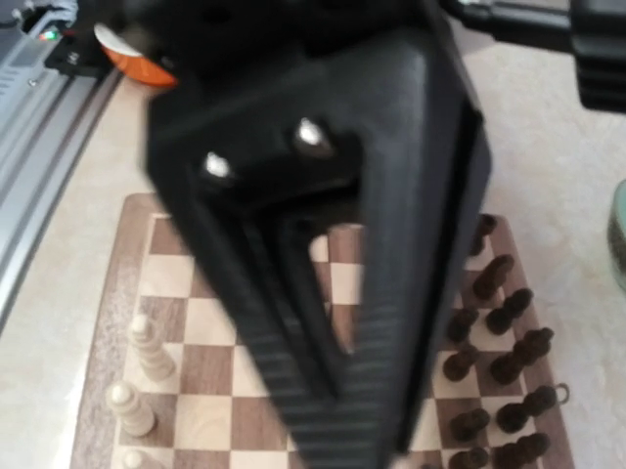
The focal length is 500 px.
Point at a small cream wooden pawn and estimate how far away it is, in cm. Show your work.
Location: (124, 401)
Edges: (117, 416), (143, 399)
Apparent size = √((143 - 117)² + (416 - 399)²) = 31 px
True size ≈ 1.4 cm
Depth = focal length · true size / apparent size = 500 · 1.4 / 31 = 22.6 cm
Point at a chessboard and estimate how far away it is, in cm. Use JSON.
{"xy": [218, 422], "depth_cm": 25.8}
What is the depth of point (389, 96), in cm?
7.9
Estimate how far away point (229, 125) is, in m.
0.09
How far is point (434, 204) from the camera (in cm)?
8.5
